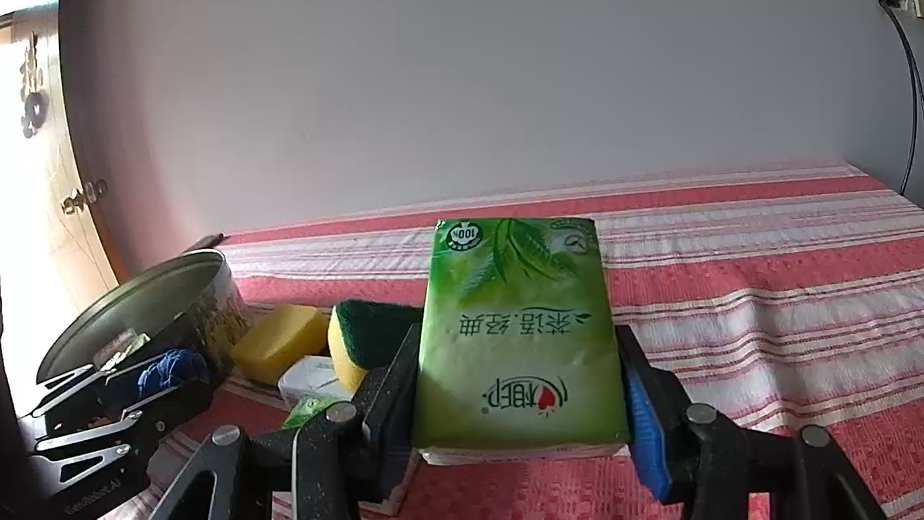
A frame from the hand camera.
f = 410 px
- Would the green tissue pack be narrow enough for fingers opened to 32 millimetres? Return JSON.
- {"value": false}
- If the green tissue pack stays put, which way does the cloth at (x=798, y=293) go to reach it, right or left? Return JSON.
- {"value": "left"}
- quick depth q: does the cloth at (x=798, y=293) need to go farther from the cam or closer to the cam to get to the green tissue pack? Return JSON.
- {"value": "closer"}
